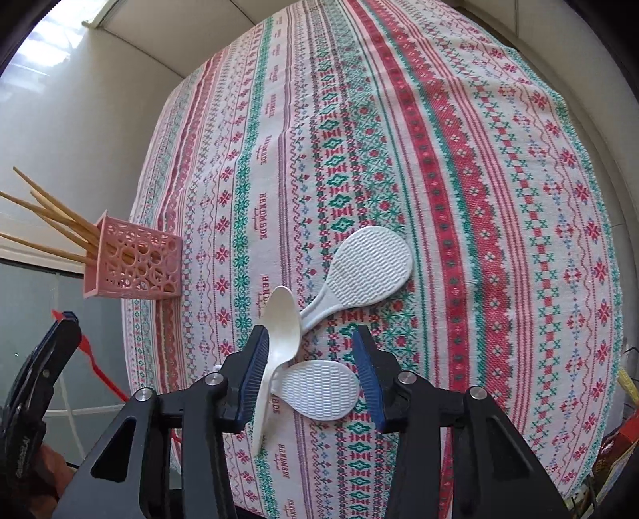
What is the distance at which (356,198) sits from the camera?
0.167 m

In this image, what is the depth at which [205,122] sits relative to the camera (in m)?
0.286

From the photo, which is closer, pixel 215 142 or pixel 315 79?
pixel 315 79

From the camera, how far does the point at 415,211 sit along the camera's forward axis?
0.147 metres

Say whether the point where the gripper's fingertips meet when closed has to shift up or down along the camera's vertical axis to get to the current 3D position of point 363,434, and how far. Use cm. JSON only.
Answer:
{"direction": "down", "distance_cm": 8.1}

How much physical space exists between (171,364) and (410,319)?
260 millimetres

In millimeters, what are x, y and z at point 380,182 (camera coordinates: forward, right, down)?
(158, 47, -60)

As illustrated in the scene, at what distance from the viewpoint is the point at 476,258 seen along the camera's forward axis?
12.6 centimetres

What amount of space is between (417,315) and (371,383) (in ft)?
0.233

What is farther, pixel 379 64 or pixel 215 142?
pixel 215 142

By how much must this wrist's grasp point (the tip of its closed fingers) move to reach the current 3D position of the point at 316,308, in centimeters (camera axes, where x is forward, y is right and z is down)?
(3.5, 0.1, -1.0)

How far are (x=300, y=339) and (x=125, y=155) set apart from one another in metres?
0.778

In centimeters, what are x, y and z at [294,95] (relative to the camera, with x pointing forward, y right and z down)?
(21.8, -2.0, -19.0)

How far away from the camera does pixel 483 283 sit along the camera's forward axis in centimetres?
12.2

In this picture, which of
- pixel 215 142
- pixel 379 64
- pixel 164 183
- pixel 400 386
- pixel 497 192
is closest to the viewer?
pixel 400 386

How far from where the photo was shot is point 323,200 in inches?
7.01

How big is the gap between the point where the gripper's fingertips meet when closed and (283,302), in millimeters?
37

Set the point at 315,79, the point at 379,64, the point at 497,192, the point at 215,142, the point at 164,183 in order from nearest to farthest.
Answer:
the point at 497,192
the point at 379,64
the point at 315,79
the point at 215,142
the point at 164,183

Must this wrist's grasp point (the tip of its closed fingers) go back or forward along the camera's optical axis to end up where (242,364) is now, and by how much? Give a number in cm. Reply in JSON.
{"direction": "back", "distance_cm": 4.2}

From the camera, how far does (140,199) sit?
343 millimetres

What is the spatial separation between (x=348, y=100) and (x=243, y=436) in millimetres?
318

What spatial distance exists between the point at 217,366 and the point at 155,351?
0.128 m

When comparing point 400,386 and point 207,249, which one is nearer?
point 400,386

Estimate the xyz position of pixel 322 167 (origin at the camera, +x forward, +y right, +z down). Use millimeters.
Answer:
(183, 8, -82)

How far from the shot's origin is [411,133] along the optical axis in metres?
0.152

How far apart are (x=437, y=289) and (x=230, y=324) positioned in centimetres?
16.8

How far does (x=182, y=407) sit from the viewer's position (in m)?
0.062
